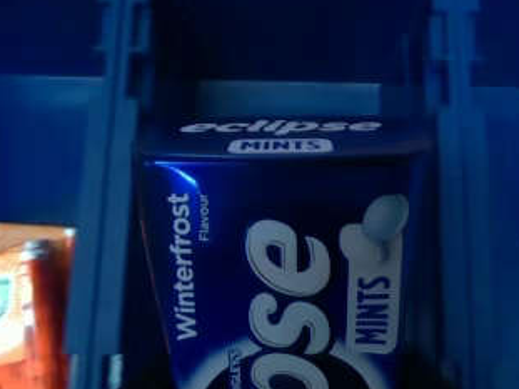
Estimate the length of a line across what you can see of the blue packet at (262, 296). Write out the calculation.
Physical size ≈ 3.1 cm
Opposite edges: (157, 296), (403, 296)
Apparent size = 403 − 157 = 246 px
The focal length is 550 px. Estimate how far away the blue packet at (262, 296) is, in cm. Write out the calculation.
Distance = focal length × physical size / apparent size = 550 × 3.1 / 246 = 6.9 cm
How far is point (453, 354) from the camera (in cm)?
14.5
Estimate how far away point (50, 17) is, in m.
0.195
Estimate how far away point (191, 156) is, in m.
0.066
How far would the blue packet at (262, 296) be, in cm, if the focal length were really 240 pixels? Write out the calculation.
Distance = focal length × physical size / apparent size = 240 × 3.1 / 246 = 3.0 cm
